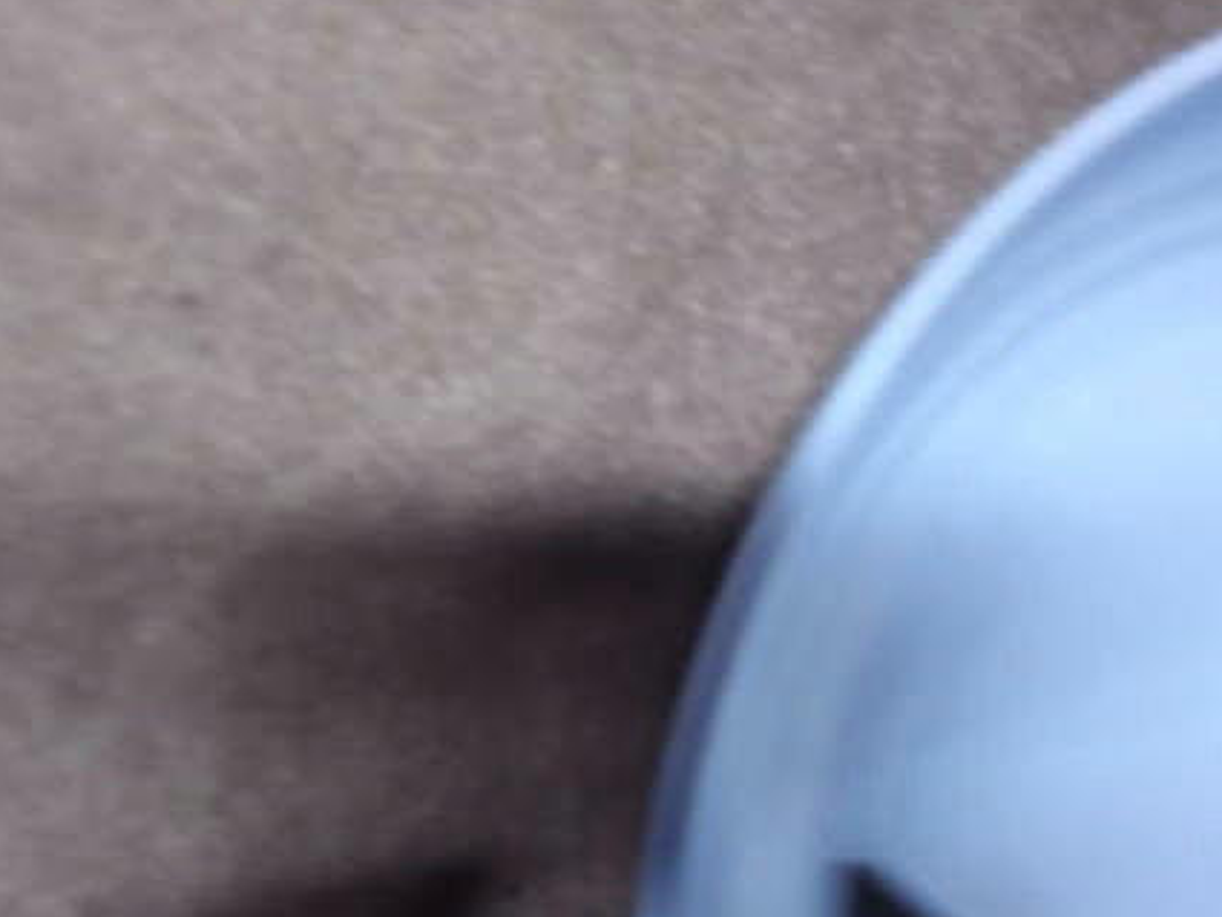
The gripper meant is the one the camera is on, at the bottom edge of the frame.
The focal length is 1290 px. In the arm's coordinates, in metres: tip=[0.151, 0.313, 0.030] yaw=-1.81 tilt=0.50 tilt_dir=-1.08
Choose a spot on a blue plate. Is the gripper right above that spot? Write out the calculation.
Blue plate: pixel (1206, 579)
Going straight down, the gripper lands at: (613, 876)
Error right in the picture ~ 0.075 m
Error up in the picture ~ 0.031 m
Picture right, in the arm's axes = (cos(yaw), sin(yaw)) = (cos(-1.81), sin(-1.81)) = (-0.237, -0.972)
Picture up, in the arm's axes = (-sin(yaw), cos(yaw)) = (0.972, -0.237)
Move = error right * picture right + error up * picture up = 0.075 * (-0.237, -0.972) + 0.031 * (0.972, -0.237) = (0.012, -0.080) m
New position = tip + move = (0.151, 0.313) + (0.012, -0.080) = (0.163, 0.233) m
Distance to move = sqrt(0.012**2 + (-0.080)**2) = 0.081 m
Lined up (within 0.02 m)? 0.081 >= 0.02, so no
